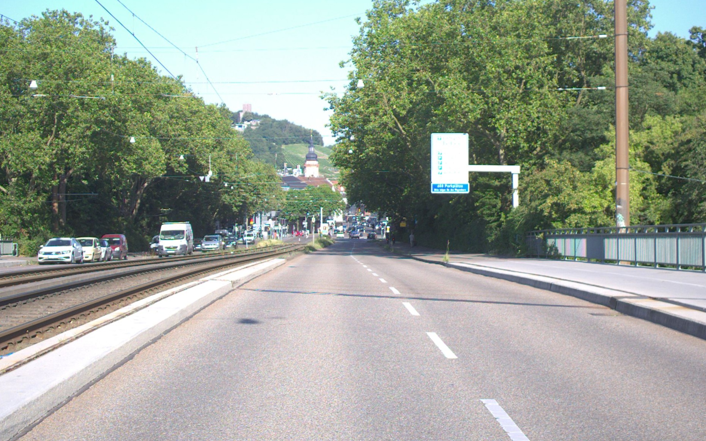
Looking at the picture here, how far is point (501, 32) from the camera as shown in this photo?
228 ft

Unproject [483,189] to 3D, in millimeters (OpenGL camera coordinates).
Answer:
(7954, 1860, -79476)

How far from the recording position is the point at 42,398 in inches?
358

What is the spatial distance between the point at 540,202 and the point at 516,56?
9.29 meters

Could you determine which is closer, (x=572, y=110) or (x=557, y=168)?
(x=557, y=168)

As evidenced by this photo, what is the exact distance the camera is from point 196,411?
958 centimetres

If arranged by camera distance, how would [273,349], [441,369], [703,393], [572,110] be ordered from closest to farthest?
[703,393] → [441,369] → [273,349] → [572,110]

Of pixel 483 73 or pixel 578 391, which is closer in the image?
pixel 578 391

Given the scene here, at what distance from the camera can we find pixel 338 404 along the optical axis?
1001cm

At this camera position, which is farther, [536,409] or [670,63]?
[670,63]

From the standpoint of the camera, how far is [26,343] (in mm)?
13762

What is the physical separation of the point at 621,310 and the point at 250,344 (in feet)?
27.4

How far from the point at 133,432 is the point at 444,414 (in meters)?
2.32

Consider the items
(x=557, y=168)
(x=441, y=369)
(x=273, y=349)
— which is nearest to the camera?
(x=441, y=369)

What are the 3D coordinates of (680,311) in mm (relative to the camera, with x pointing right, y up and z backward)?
(4473, -1240, -17858)

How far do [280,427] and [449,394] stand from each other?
2.13 meters

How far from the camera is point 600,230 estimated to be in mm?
54376

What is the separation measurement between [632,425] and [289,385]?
3.12 m

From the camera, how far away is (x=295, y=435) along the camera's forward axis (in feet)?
28.1

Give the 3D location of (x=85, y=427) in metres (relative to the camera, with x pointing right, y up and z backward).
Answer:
(-1.80, -1.39, -8.80)

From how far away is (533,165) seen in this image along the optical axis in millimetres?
70139

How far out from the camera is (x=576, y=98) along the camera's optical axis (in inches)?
2639

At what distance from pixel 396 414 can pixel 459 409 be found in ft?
2.00
